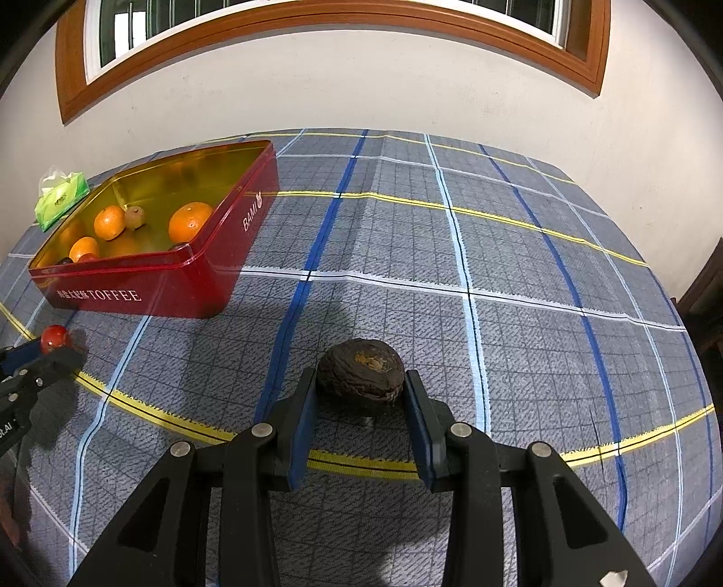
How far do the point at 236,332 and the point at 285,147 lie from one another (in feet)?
1.045

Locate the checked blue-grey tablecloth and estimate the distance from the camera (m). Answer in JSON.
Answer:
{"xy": [497, 253], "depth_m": 0.203}

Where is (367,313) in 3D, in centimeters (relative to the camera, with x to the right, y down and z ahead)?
(0.4, 0.4, 15.9)

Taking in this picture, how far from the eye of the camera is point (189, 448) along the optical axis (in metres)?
0.061

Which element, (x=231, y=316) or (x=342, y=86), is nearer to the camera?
(x=231, y=316)

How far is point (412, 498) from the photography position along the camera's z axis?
0.096m

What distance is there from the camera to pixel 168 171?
235 millimetres

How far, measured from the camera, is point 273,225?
8.37 inches

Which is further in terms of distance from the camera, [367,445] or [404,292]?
[404,292]

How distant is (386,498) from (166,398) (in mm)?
119

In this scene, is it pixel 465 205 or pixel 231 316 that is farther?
pixel 465 205

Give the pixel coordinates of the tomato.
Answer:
[54, 337]

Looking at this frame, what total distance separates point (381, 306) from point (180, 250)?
11.5 centimetres

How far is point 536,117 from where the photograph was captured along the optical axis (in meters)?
0.432

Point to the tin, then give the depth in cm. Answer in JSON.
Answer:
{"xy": [136, 294], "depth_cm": 13.3}

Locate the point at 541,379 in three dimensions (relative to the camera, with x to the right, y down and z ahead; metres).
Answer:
(0.105, 0.042, 0.133)

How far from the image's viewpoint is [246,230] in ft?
0.593

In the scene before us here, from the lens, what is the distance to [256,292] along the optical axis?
0.545 feet

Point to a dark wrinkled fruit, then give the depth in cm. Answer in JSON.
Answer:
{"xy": [360, 373], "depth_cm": 10.5}

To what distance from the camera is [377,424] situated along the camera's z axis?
0.387ft
